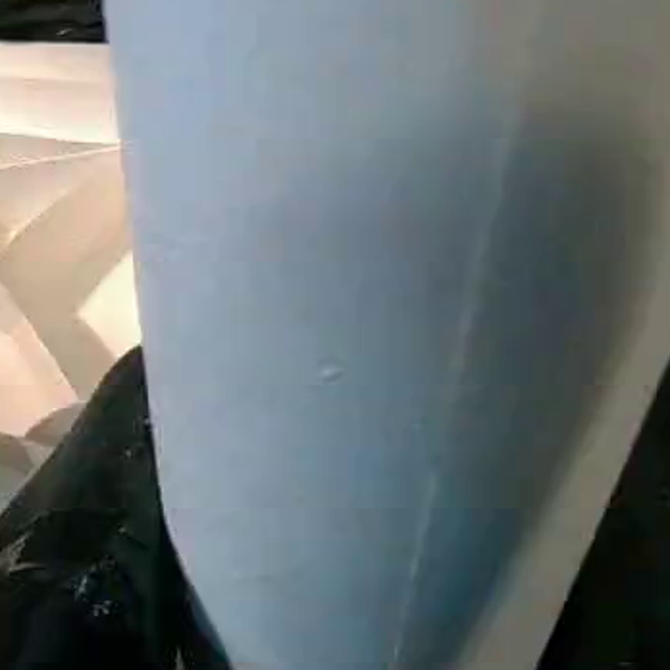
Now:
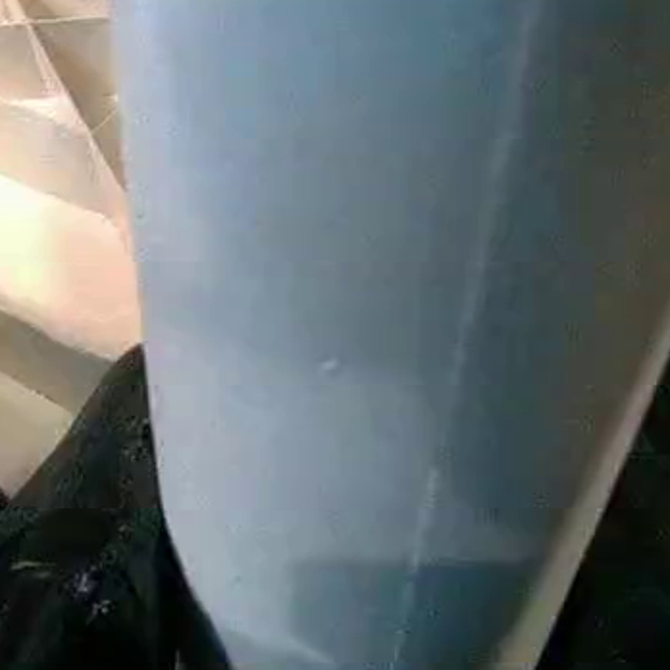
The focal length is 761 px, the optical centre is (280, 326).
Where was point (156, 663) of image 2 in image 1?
on the gripper
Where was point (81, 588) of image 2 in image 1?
on the gripper
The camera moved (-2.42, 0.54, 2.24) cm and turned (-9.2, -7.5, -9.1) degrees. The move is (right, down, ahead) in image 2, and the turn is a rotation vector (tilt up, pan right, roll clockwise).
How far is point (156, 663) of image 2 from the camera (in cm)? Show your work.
Match in image 1: it moves with the camera, so can't triangulate
Depth ≈ 7.1 cm
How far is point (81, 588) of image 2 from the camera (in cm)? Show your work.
Match in image 1: it moves with the camera, so can't triangulate
Depth ≈ 6.3 cm
